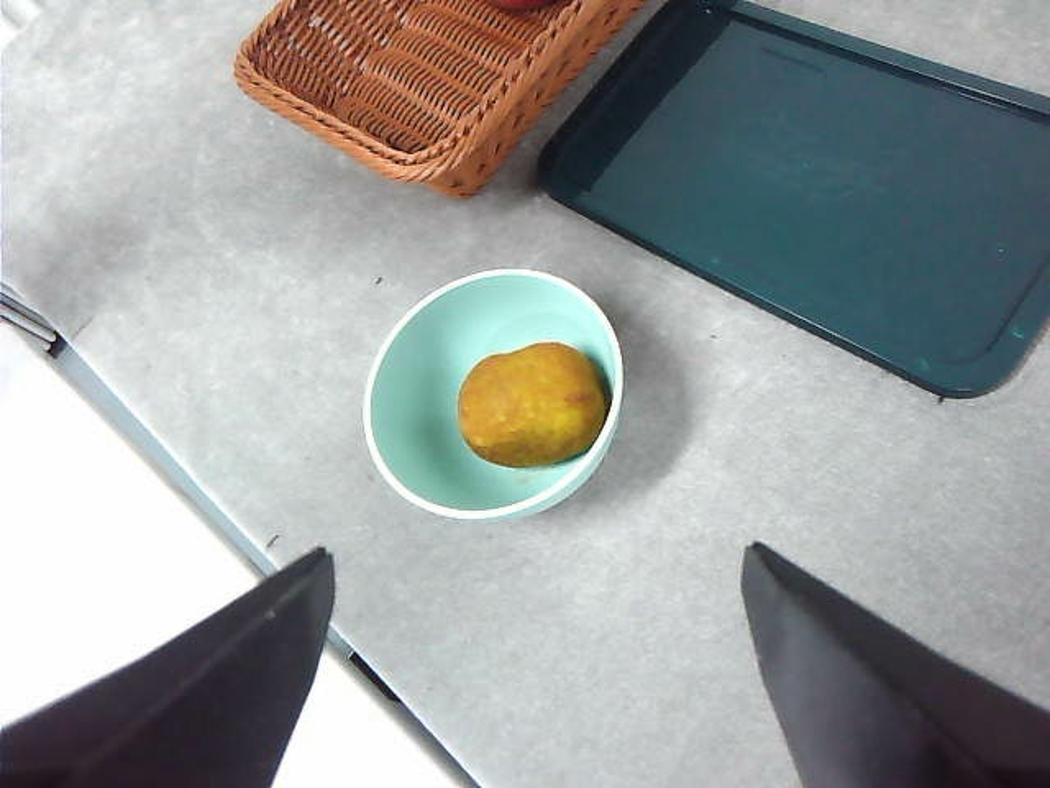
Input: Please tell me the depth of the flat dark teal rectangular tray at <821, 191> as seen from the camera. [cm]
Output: 38.1
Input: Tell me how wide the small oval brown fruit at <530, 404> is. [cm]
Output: 6.9
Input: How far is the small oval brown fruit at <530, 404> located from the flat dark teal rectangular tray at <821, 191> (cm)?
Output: 19.1
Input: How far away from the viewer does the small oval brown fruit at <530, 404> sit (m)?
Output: 0.328
